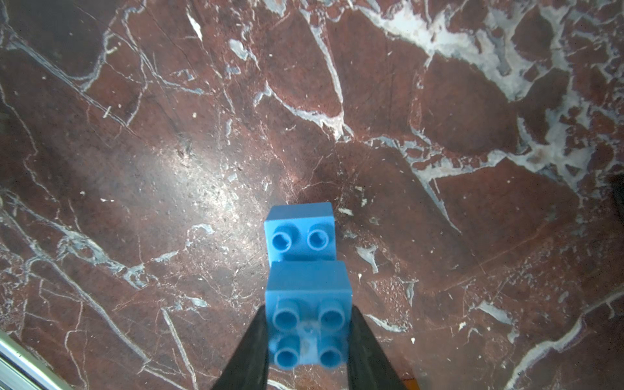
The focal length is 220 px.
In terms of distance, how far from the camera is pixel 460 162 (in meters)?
0.146

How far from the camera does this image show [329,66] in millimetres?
134

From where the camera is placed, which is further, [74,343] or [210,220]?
[74,343]

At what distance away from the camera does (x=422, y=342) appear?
185 mm

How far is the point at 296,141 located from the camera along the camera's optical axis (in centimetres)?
14.5

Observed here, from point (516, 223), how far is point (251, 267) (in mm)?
196

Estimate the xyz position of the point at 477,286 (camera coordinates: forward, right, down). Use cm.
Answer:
(16.9, 13.2, 6.9)

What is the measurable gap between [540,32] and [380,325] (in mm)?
210

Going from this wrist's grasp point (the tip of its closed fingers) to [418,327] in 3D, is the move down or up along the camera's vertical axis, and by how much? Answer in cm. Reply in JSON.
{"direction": "down", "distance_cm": 5.4}

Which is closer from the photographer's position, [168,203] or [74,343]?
[168,203]

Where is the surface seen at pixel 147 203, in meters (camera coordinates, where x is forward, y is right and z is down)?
(0.160, -0.117, 0.008)

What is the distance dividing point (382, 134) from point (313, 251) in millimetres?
88

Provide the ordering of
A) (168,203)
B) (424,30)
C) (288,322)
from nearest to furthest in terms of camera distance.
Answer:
(288,322)
(424,30)
(168,203)

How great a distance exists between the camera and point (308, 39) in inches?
5.12

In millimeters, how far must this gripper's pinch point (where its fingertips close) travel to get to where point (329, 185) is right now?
81

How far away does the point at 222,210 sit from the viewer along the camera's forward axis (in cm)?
16.0

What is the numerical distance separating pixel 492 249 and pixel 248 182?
18.3 cm

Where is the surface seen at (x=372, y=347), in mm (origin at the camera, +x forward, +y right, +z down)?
(70, 21, 46)

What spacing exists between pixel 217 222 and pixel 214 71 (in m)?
0.095

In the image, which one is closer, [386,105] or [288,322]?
[288,322]

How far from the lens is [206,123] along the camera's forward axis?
144mm

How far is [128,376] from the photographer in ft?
0.672

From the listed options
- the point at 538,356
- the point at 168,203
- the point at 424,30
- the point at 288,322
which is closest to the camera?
the point at 288,322

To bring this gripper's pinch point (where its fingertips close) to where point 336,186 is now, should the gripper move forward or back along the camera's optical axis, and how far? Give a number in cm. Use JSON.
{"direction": "forward", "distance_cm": 5.7}

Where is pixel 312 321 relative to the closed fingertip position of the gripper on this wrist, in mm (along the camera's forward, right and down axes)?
(-16, 2, -7)

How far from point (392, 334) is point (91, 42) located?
28.8cm

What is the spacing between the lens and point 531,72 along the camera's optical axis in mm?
131
